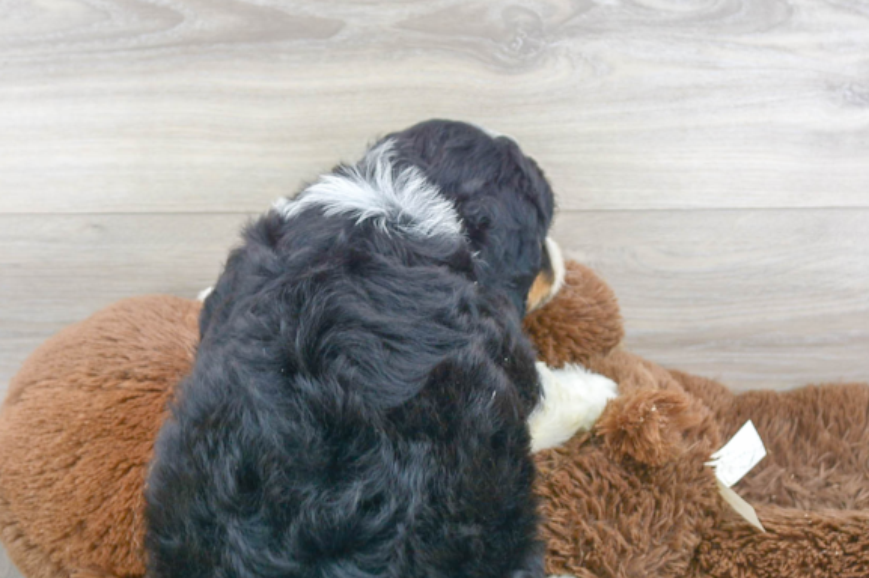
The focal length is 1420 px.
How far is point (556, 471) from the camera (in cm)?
62.7
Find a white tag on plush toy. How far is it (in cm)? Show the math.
Position in the image: (737, 468)
Endpoints: (738, 514), (746, 422)
Apparent span = sqrt((746 - 738)**2 + (514 - 422)**2) = 92 px
Real span ~ 4.2 cm
Depth = focal length * real span / apparent span = 1420 * 4.2 / 92 = 64.8 cm
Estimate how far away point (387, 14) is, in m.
0.707
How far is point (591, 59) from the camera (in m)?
0.710
